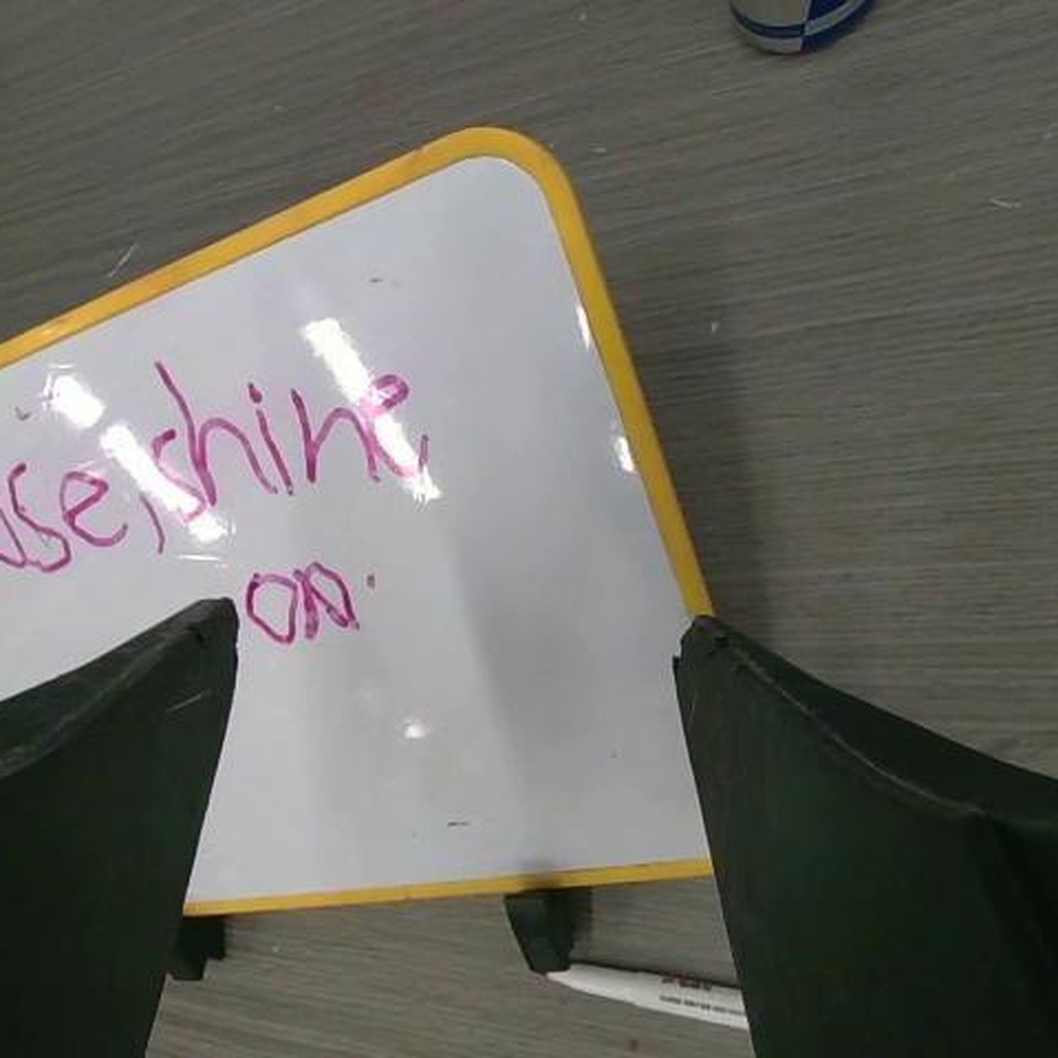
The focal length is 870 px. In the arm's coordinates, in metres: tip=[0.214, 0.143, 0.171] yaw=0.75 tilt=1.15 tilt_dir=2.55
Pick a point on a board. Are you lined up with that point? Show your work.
Board: at (364, 424)
Spot straight below the gripper: (615, 664)
Offset right in the image ≈ -0.050 m
Offset up in the image ≈ 0.059 m
Image right, in the arm's axes = (cos(yaw), sin(yaw)) = (cos(0.75), sin(0.75)) = (0.732, 0.682)
Image up, in the arm's axes = (-sin(yaw), cos(yaw)) = (-0.682, 0.732)
Move = offset right × image right + offset up × image up = -0.050 × (0.732, 0.682) + 0.059 × (-0.682, 0.732) = (-0.077, 0.009) m
New position = tip + move = (0.214, 0.143) + (-0.077, 0.009) = (0.137, 0.152) m
Distance to move = √((-0.077)² + 0.009²) = 0.078 m
Lined up (within 0.02 m)? 0.078 ≥ 0.02, so no
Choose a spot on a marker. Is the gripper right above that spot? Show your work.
Marker: at (697, 1001)
Spot straight below the gripper: (615, 664)
Offset right in the image ≈ 0.003 m
Offset up in the image ≈ -0.100 m
Image right, in the arm's axes = (cos(yaw), sin(yaw)) = (cos(0.75), sin(0.75)) = (0.732, 0.682)
Image up, in the arm's axes = (-sin(yaw), cos(yaw)) = (-0.682, 0.732)
Move = offset right × image right + offset up × image up = 0.003 × (0.732, 0.682) + (-0.100) × (-0.682, 0.732) = (0.070, -0.071) m
New position = tip + move = (0.214, 0.143) + (0.070, -0.071) = (0.284, 0.072) m
Distance to move = √(0.070² + (-0.071)²) = 0.100 m
Lined up (within 0.02 m)? 0.100 ≥ 0.02, so no
